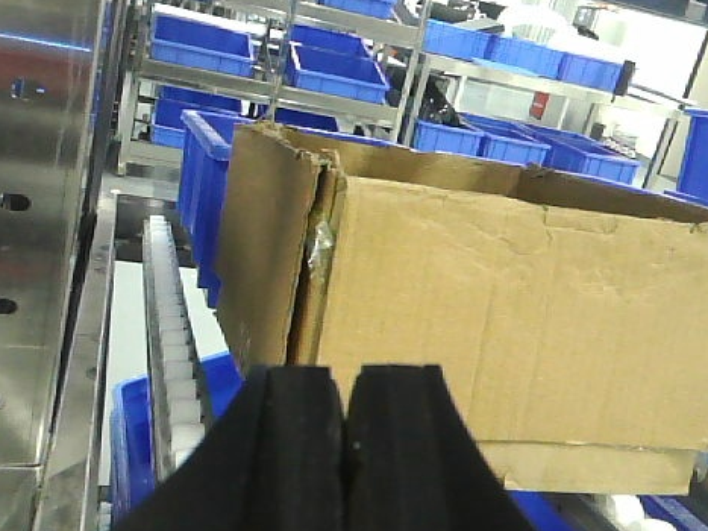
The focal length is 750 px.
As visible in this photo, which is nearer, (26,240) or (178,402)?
(26,240)

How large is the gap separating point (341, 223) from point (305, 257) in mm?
38

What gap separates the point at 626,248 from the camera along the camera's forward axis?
0.49m

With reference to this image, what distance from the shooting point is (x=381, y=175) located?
0.74 meters

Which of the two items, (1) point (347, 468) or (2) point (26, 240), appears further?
(2) point (26, 240)

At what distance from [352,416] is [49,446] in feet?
1.02

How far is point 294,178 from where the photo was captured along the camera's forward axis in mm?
482

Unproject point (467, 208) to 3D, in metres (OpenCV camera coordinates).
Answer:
(0.069, -0.035, 0.458)

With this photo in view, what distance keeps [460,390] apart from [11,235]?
0.939ft

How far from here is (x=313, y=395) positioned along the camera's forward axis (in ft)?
0.34

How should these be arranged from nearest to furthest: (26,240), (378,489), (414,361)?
1. (378,489)
2. (26,240)
3. (414,361)

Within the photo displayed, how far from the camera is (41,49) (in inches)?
11.47

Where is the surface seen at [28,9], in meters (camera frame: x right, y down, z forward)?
(-0.128, -0.100, 0.284)

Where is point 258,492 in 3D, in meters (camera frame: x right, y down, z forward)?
(-0.011, 0.025, 0.087)

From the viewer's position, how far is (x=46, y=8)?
0.939 ft

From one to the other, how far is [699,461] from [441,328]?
9.96 inches

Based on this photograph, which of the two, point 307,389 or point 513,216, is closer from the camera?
point 307,389

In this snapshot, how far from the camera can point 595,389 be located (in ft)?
1.69

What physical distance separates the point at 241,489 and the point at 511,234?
40.4 cm

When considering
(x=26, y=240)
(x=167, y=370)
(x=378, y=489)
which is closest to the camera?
(x=378, y=489)

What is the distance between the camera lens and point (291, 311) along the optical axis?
461 mm

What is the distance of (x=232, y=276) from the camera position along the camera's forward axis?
641 millimetres
